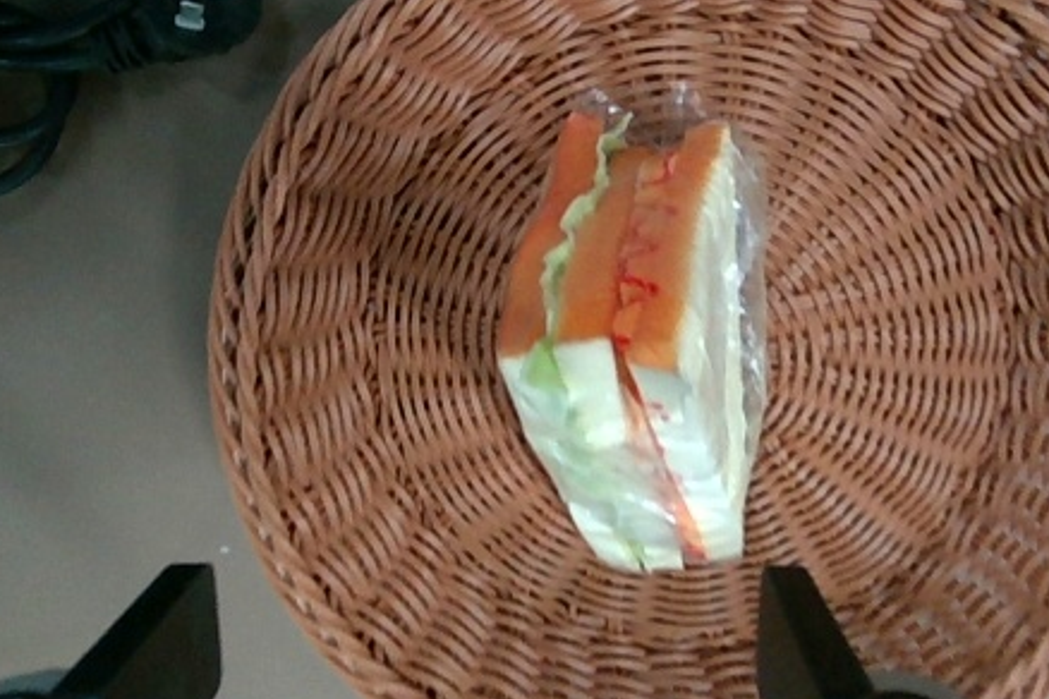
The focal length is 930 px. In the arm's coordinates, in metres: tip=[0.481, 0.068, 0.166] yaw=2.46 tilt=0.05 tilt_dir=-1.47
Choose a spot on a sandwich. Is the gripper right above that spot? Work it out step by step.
Sandwich: at (638, 345)
Where the gripper would land: (525, 453)
Offset right in the picture ≈ 0.026 m
Offset up in the picture ≈ 0.036 m
Picture right, in the arm's axes = (cos(yaw), sin(yaw)) = (cos(2.46), sin(2.46)) = (-0.777, 0.630)
Picture up, in the arm's axes = (-sin(yaw), cos(yaw)) = (-0.630, -0.777)
Move = offset right × picture right + offset up × picture up = 0.026 × (-0.777, 0.630) + 0.036 × (-0.630, -0.777) = (-0.043, -0.012) m
New position = tip + move = (0.481, 0.068) + (-0.043, -0.012) = (0.438, 0.056) m
Length of the move = √((-0.043)² + (-0.012)²) = 0.045 m
Lined up (within 0.02 m)? 0.045 ≥ 0.02, so no
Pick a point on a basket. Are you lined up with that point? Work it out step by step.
Basket: at (942, 298)
Where the gripper would land: (525, 453)
Offset right in the picture ≈ 0.131 m
Offset up in the picture ≈ 0.029 m
Picture right, in the arm's axes = (cos(yaw), sin(yaw)) = (cos(2.46), sin(2.46)) = (-0.777, 0.630)
Picture up, in the arm's axes = (-sin(yaw), cos(yaw)) = (-0.630, -0.777)
Move = offset right × picture right + offset up × picture up = 0.131 × (-0.777, 0.630) + 0.029 × (-0.630, -0.777) = (-0.120, 0.060) m
New position = tip + move = (0.481, 0.068) + (-0.120, 0.060) = (0.361, 0.128) m
Length of the move = √((-0.120)² + 0.060²) = 0.134 m
Lined up (within 0.02 m)? 0.134 ≥ 0.02, so no
